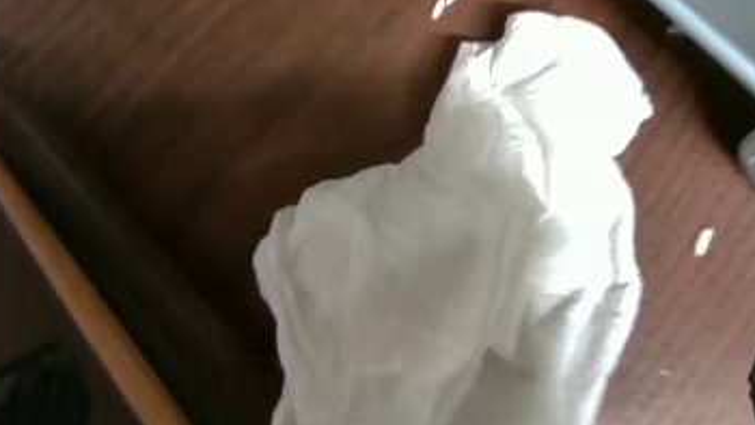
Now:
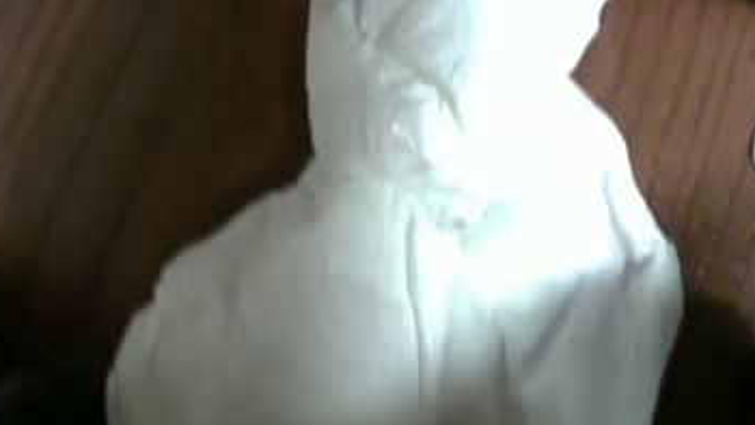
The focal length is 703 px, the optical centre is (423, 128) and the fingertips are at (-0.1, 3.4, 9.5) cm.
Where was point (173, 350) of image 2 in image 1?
[320, 241]
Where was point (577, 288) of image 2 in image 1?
[580, 287]
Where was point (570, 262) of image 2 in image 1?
[582, 270]
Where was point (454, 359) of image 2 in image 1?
[504, 305]
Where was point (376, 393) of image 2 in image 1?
[461, 309]
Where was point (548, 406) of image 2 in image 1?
[550, 355]
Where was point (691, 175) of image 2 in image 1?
[656, 243]
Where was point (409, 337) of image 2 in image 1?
[489, 281]
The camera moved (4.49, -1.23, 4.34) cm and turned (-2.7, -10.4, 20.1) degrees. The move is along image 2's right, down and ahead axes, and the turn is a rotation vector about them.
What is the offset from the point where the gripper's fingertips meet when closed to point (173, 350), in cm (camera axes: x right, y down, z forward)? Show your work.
Same point in image 1: (320, 241)
Lens distortion: small
Without the rotation = (320, 241) rotated by (2.7, 10.4, -20.1) degrees = (485, 213)
Shift in x = 485 − 173 = 312 px
Pixels from centre = 485 − 423 = 62 px
Depth = (focal length × move right − pixels from centre × move ahead) / shift = (703 × 4.49 − 62 × 4.34) / 312 = (3156.47 − 269.08) / 312 = 2887.39 / 312 = 9.3 cm
Right of the camera = (x − centre x) × depth / focal length = (173 − 423) × 9.3 / 703 = -3.3 cm
Down from the camera = (y − centre y) × depth / focal length = (350 − 128) × 9.3 / 703 = 2.9 cm
From the fingertips = (right, down, depth) − fingertips = (-3.3, 2.9, 9.3) − (-0.1, 3.4, 9.5) = (-3.2, -0.5, -0.2) cm
Between the fingers? maybe
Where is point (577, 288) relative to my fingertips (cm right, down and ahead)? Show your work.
Same point in image 1: (580, 287)
Lens distortion: small
Without the rotation = (580, 287) rotated by (2.7, 10.4, -20.1) degrees = (760, 172)
Shift in x = 760 − 577 = 183 px
Pixels from centre = 760 − 423 = 337 px
Depth = (focal length × move right − pixels from centre × move ahead) / shift = (703 × 4.49 − 337 × 4.34) / 183 = (3156.47 − 1462.58) / 183 = 1693.89 / 183 = 9.3 cm
Right of the camera = (x − centre x) × depth / focal length = (577 − 423) × 9.3 / 703 = 2.0 cm
Down from the camera = (y − centre y) × depth / focal length = (288 − 128) × 9.3 / 703 = 2.1 cm
From the fingertips = (right, down, depth) − fingertips = (2.0, 2.1, 9.3) − (-0.1, 3.4, 9.5) = (2.1, -1.3, -0.2) cm
Between the fingers? maybe
